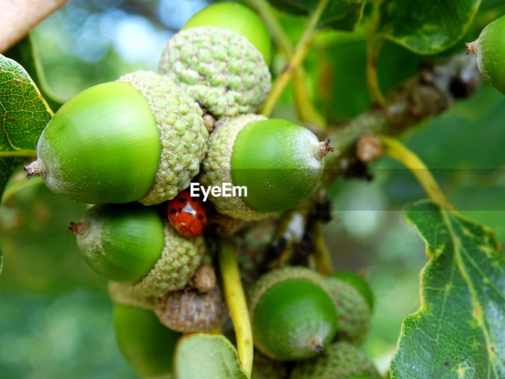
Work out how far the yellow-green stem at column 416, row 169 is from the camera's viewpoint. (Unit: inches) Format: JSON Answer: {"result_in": 4.7}
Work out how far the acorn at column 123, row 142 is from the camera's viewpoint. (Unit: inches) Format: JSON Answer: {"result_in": 3.4}
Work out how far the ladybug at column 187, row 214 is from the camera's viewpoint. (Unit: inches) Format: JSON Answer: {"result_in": 3.7}
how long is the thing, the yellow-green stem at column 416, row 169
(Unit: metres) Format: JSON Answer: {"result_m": 0.018}
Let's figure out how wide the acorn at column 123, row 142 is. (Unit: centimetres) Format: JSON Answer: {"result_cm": 1.6}
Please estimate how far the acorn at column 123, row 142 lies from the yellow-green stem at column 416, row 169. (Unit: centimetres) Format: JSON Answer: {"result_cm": 5.6}
